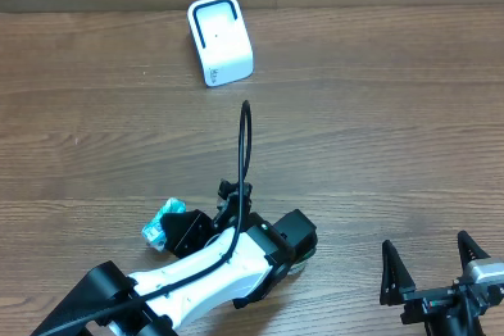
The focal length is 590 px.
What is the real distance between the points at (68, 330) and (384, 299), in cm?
41.1
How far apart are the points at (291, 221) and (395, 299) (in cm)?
15.3
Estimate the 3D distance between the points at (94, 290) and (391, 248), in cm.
40.6
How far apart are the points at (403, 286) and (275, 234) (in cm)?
17.1
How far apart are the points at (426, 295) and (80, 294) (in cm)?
41.1
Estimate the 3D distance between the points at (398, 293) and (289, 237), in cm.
14.2
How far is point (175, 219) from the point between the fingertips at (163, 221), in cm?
3.1
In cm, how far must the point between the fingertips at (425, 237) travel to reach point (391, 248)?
5.5
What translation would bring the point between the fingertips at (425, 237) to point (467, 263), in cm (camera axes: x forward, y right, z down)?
0.4, 5.6, 3.3
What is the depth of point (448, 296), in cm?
68.3
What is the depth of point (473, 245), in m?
0.73
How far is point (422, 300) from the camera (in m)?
0.68
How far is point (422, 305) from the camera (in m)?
0.68
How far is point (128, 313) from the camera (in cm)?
48.7
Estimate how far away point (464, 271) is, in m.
0.76
